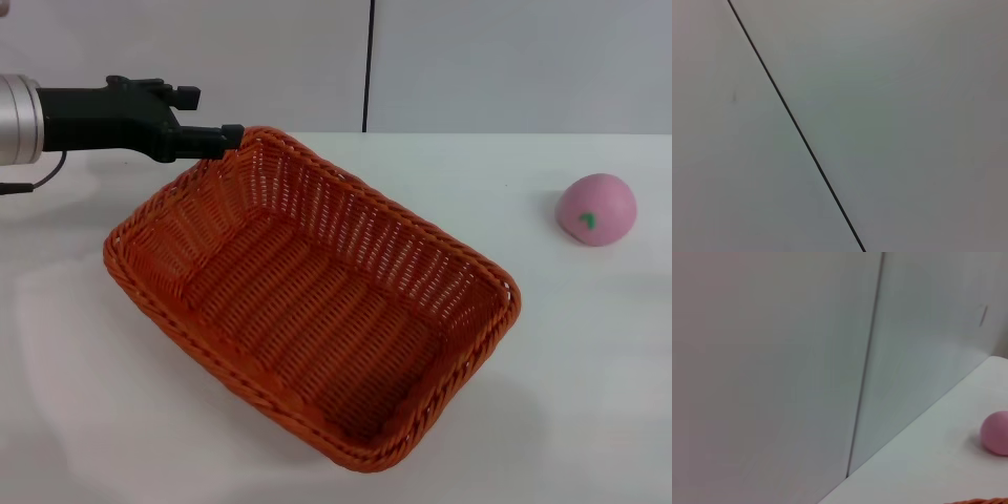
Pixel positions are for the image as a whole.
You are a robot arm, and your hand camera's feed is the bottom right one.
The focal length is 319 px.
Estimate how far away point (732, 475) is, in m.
0.24
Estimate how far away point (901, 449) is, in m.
0.46
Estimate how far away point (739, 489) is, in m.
0.25
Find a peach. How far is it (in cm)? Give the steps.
Location: (996, 433)
Endpoints: (993, 413), (993, 453)
Apparent size = 453 − 413 = 40 px
True size ≈ 5.9 cm
Depth = focal length × true size ÷ apparent size = 319 × 5.9 ÷ 40 = 47.1 cm
